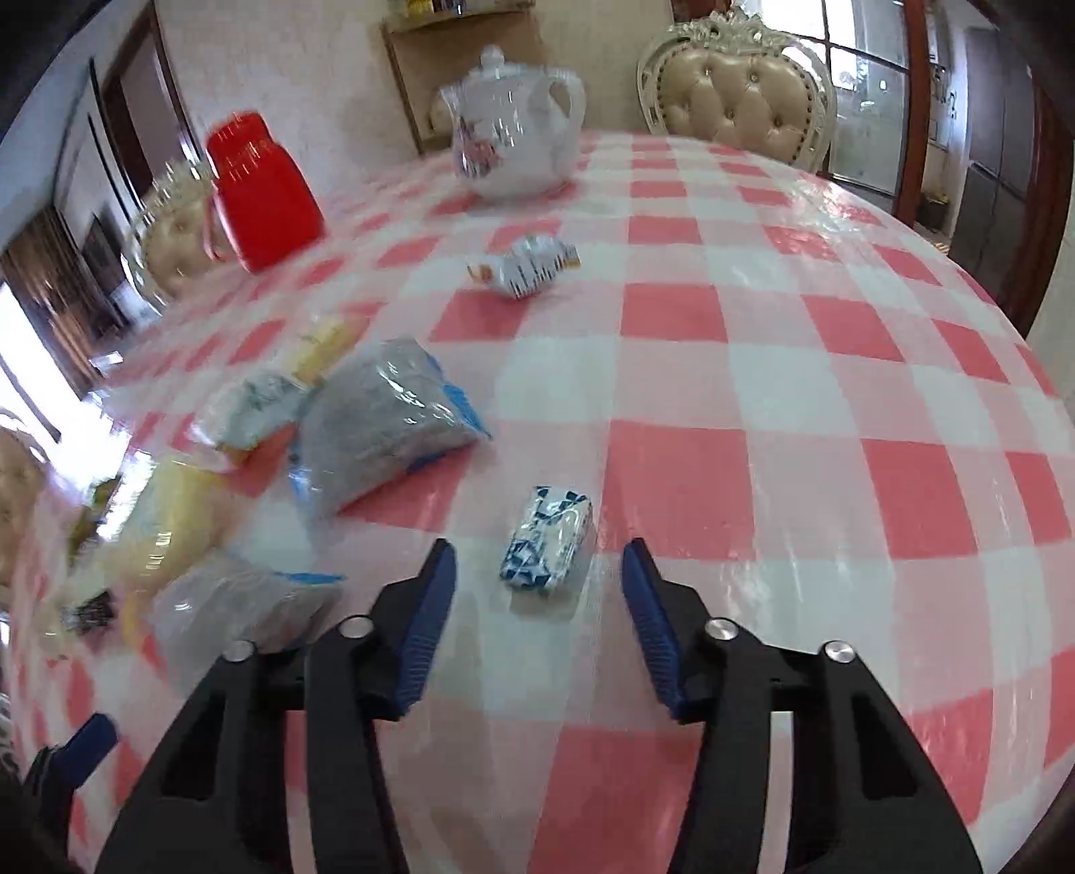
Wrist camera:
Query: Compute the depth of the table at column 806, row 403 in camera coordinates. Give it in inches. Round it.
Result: The z-distance from the camera to the table at column 806, row 403 is 6 inches.
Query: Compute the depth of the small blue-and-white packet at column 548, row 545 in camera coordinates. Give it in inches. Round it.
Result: The z-distance from the camera to the small blue-and-white packet at column 548, row 545 is 5 inches.
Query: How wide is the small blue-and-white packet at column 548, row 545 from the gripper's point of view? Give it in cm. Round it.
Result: The physical width of the small blue-and-white packet at column 548, row 545 comes out to 2 centimetres.
